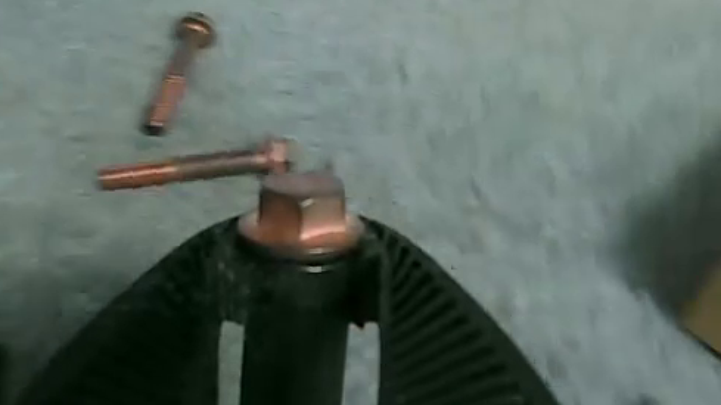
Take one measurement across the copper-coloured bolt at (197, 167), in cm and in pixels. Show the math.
Physical size ≈ 7.8 cm
Opposite edges: (100, 184), (291, 152)
Size in the image = √((291 - 100)² + (184 - 152)²) = 194 px
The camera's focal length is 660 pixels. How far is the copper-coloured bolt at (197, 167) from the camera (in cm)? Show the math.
Distance from the camera = focal length · physical size / size in the image = 660 · 7.8 / 194 = 26.5 cm
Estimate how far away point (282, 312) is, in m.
0.109
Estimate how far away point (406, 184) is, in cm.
28.2
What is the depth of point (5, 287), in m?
0.224
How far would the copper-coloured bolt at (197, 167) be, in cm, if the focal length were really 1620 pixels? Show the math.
Distance from the camera = focal length · physical size / size in the image = 1620 · 7.8 / 194 = 65.1 cm
